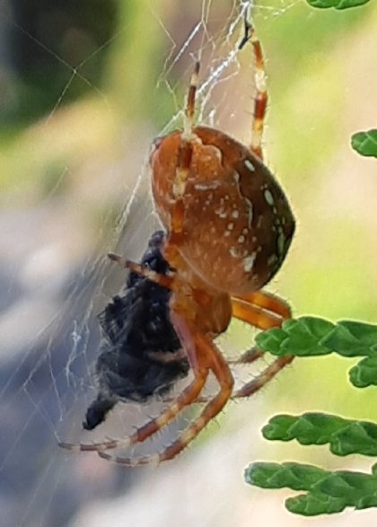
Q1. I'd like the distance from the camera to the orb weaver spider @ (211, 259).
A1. 94 mm

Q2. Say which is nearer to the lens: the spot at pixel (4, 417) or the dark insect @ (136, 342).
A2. the dark insect @ (136, 342)

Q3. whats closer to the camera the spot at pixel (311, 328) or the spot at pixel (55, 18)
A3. the spot at pixel (311, 328)

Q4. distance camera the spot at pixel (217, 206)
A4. 92 mm

